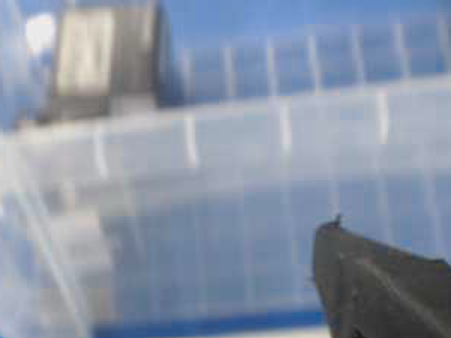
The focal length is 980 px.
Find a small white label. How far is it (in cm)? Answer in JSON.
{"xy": [84, 29], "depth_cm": 48.3}
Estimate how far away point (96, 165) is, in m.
0.329
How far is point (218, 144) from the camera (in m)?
0.322
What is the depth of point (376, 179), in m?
0.352
